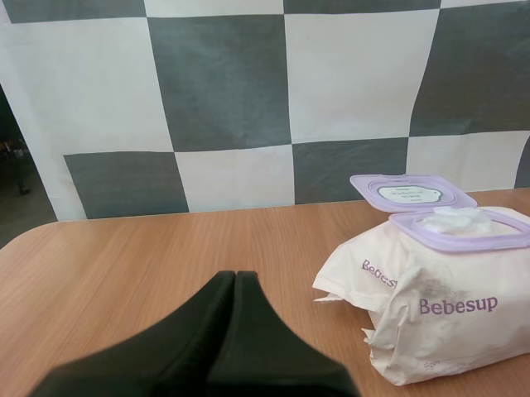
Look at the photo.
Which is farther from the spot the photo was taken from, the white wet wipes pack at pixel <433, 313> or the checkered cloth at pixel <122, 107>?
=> The checkered cloth
